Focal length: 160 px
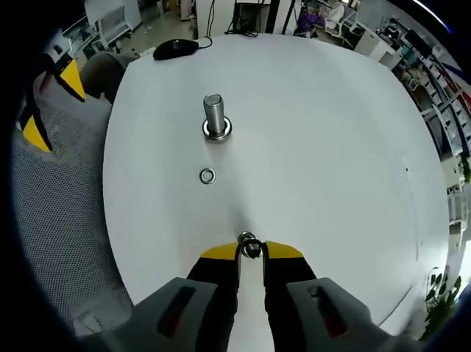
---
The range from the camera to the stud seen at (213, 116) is 0.14 metres.
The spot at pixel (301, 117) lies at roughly 0.22 metres from the camera.
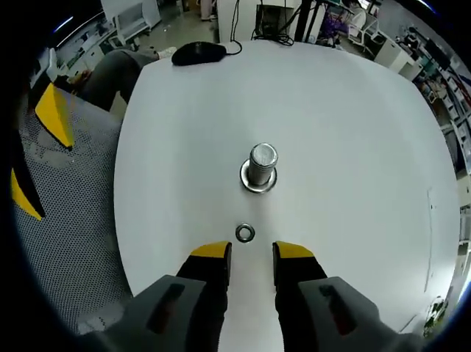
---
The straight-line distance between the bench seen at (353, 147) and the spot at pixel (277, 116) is 0.12 metres.
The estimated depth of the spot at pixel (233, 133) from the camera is 0.19 metres.
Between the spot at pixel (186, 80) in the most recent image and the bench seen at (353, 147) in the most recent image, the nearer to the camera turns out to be the bench seen at (353, 147) in the most recent image.
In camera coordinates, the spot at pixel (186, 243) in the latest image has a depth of 0.15 metres.
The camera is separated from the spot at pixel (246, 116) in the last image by 0.19 metres.
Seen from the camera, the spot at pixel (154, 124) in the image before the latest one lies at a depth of 0.19 metres.
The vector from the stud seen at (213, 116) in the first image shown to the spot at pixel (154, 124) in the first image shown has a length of 0.12 metres.
